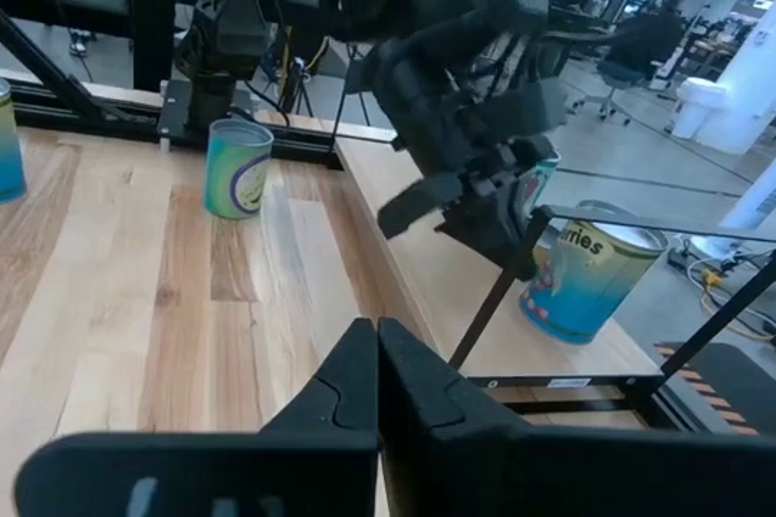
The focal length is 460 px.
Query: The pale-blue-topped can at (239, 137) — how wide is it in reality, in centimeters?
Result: About 6.0 centimeters, judging by the image.
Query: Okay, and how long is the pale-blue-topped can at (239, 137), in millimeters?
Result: Estimated 102 millimeters.
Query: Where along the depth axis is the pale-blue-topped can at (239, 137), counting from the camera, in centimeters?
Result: Estimated at 47.4 centimeters.
